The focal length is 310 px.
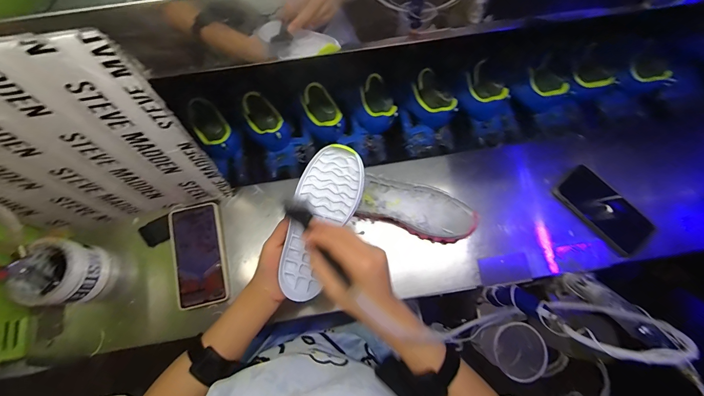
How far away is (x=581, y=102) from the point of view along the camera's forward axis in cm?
66.0

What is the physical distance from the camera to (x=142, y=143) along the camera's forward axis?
394mm

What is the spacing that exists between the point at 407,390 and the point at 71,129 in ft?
1.593

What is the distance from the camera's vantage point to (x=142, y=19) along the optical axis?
0.262 metres

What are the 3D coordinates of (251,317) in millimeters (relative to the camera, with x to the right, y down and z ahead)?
(-135, 161, 418)

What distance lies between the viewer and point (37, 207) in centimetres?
48.1

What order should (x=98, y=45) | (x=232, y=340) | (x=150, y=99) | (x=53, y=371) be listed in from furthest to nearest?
(x=53, y=371)
(x=232, y=340)
(x=150, y=99)
(x=98, y=45)

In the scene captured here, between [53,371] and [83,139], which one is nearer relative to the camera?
[83,139]

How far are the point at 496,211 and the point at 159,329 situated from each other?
0.869 metres

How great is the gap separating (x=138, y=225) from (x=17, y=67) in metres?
0.329

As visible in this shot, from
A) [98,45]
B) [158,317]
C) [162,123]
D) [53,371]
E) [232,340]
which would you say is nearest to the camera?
[98,45]

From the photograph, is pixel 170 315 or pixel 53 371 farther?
pixel 170 315

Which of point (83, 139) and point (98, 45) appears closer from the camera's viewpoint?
point (98, 45)

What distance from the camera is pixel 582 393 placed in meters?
0.510

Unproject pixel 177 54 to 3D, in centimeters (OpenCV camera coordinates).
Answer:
(-16.9, -13.9, 30.2)

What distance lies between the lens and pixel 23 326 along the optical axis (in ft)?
1.623

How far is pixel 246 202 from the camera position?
56.9 centimetres

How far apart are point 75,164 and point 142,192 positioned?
101 mm

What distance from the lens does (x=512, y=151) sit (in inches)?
23.30

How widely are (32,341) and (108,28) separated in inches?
21.30

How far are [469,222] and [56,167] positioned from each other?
0.607 metres

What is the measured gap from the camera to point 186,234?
20.64 inches

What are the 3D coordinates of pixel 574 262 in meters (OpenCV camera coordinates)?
(0.386, 0.111, 0.539)
